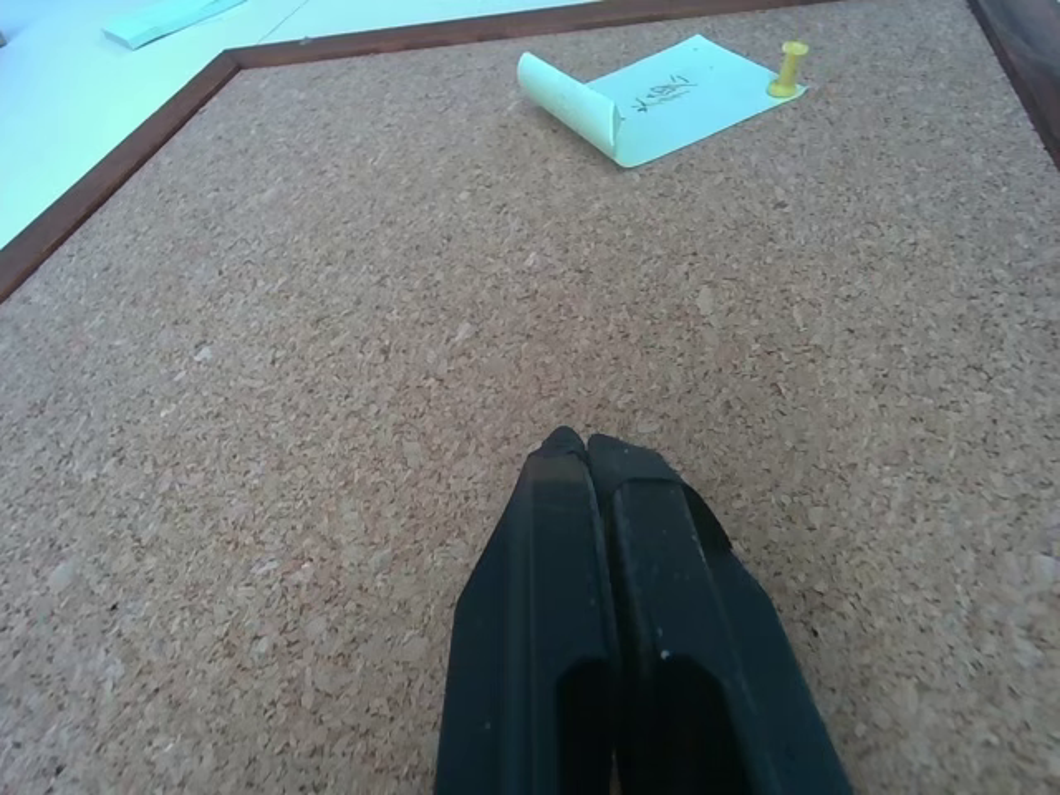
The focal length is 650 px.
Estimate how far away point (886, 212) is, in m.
0.136
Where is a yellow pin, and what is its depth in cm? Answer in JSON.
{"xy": [792, 68], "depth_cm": 17.0}
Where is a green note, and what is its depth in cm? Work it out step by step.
Pixel: (669, 103)
Endpoints: (549, 113), (806, 86)
Span in pixels = √((806 − 549)² + (113 − 86)²) = 258 px
Physical span ≈ 7.1 cm
Distance = focal length × physical span ÷ span in pixels = 650 × 7.1 ÷ 258 = 17.9 cm
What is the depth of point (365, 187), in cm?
18.1
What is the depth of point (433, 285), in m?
0.146
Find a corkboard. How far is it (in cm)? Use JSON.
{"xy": [330, 414], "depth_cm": 12.6}
